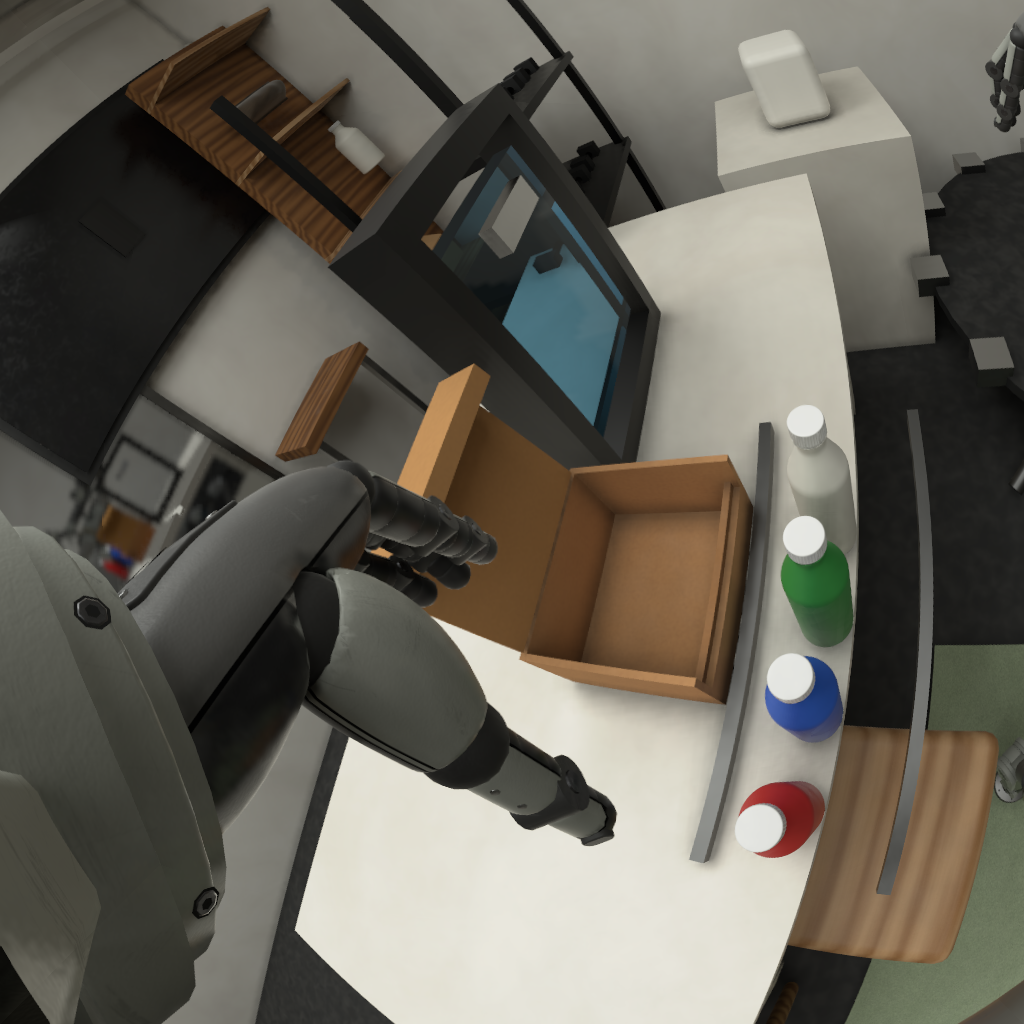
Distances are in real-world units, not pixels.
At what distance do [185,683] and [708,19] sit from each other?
6.564ft

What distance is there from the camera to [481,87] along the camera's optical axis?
1.520 meters

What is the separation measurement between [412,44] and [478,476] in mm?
1935

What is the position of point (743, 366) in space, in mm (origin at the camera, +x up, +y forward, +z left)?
(213, 692, -339)

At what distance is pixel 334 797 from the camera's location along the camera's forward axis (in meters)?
0.780

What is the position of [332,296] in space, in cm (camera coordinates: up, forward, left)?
(94.3, 205.8, 78.6)

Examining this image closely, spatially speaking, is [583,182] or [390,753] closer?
[390,753]

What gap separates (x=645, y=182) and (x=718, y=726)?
167.1cm

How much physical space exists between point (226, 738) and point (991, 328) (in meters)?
1.417

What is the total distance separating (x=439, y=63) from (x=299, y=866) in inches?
128.38

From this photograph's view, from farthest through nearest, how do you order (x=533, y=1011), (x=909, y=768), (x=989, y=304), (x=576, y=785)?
(x=989, y=304)
(x=533, y=1011)
(x=909, y=768)
(x=576, y=785)

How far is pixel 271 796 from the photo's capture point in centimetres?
173.3

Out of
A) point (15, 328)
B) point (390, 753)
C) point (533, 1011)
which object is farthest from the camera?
point (15, 328)

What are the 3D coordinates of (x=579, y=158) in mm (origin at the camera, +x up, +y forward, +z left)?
(1095, 1351, -209)

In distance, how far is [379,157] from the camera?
1.728 meters

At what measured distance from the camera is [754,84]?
87.3 centimetres

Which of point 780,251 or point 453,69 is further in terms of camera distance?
point 453,69

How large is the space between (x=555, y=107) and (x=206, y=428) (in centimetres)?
174.4

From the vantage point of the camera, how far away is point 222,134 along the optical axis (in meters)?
1.382

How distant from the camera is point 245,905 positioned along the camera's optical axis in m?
1.538

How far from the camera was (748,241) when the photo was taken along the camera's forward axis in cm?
79.9

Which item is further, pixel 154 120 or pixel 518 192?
pixel 154 120

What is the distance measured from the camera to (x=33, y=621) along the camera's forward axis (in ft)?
0.092
